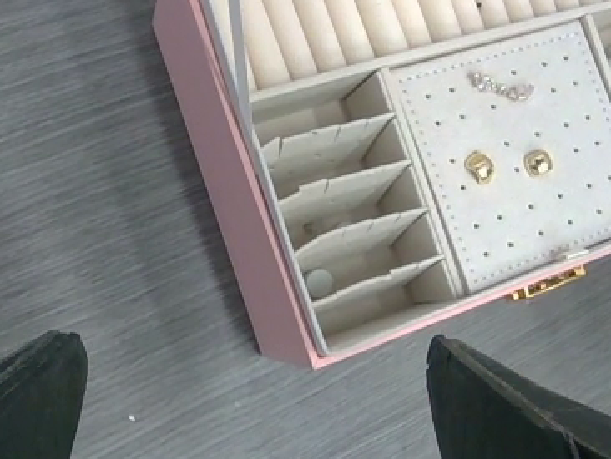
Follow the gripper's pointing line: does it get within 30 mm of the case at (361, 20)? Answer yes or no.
No

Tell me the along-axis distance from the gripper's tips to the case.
172 mm

